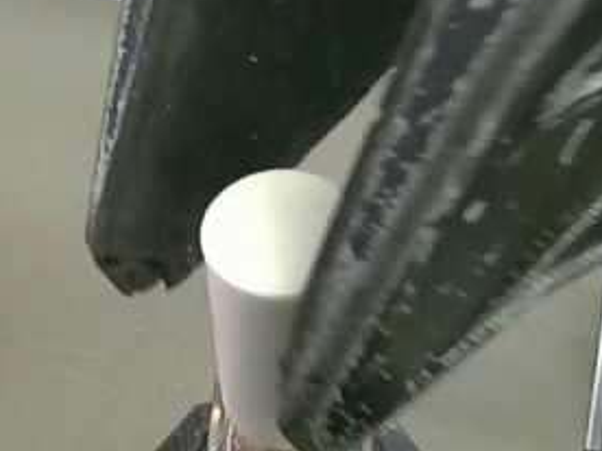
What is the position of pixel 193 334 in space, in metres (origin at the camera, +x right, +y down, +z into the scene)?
(-0.073, 0.075, 0.573)

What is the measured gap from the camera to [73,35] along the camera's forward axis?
0.80 meters

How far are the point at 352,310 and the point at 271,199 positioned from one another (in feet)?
0.05

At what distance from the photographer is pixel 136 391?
538mm

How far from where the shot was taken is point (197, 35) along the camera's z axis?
3.24 inches

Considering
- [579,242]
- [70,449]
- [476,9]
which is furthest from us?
[70,449]

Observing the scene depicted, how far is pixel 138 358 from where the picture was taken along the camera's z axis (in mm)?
555

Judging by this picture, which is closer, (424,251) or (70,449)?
(424,251)

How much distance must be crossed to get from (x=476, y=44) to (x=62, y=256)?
583 mm

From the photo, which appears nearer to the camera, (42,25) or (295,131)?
(295,131)

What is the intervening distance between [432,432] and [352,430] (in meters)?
0.48

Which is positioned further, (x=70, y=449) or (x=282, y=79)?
(x=70, y=449)

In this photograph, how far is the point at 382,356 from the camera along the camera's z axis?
71 mm

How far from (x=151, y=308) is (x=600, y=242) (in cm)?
52.2

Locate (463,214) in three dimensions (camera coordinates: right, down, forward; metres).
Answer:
(0.012, -0.001, 0.066)

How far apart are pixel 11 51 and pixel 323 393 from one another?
0.77m

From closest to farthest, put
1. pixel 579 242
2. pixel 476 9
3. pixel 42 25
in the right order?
pixel 476 9 < pixel 579 242 < pixel 42 25

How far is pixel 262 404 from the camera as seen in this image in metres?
0.09

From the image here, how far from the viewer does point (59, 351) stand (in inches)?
21.76

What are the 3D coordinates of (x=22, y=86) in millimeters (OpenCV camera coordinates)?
(-238, -118, 740)

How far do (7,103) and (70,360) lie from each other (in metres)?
0.28

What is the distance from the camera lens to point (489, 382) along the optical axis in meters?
0.57

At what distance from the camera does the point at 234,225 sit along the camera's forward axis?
7.8 cm
